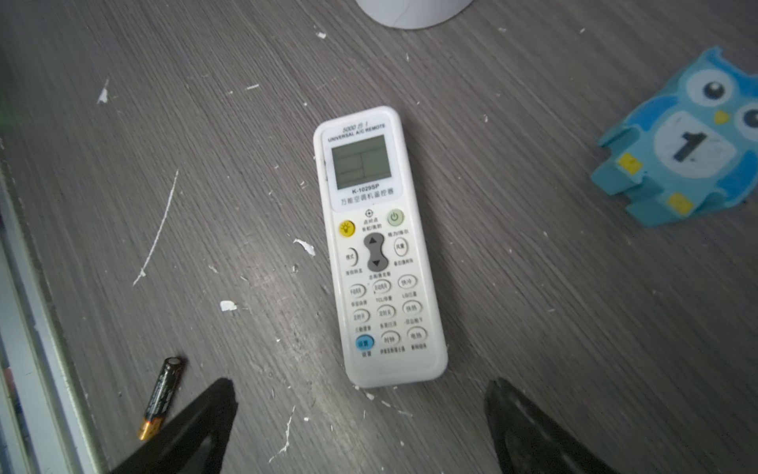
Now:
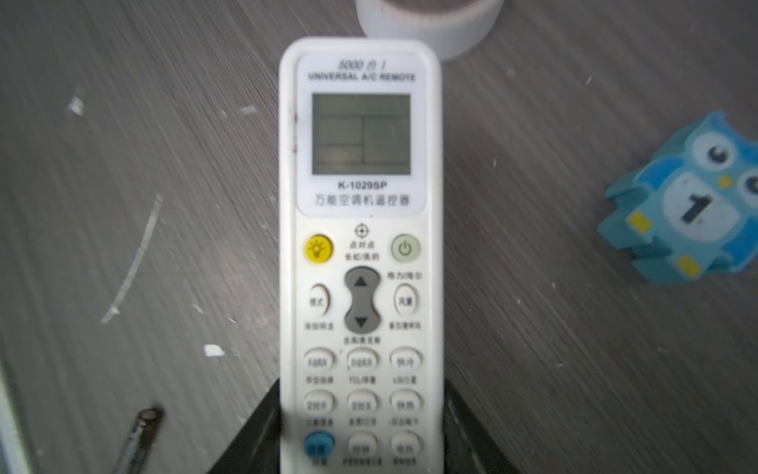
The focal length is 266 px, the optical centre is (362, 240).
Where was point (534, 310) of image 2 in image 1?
[525, 258]
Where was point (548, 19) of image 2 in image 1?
out of view
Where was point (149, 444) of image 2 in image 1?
[175, 387]
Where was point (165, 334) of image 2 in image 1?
[186, 292]
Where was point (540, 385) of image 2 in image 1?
[531, 329]
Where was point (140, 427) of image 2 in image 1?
[167, 370]
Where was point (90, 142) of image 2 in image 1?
[117, 127]
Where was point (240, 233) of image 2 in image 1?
[248, 200]
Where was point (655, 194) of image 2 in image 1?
[646, 135]
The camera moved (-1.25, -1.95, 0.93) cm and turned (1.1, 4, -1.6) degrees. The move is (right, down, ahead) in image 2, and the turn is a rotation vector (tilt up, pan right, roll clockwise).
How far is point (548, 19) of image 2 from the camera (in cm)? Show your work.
Match in image 1: out of view, so can't triangulate
Depth ~ 16.0 cm
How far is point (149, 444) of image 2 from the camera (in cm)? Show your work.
Match in image 1: (175, 387)
Lens distortion: small, but non-square pixels can throw off triangulation
Depth ~ 14.5 cm
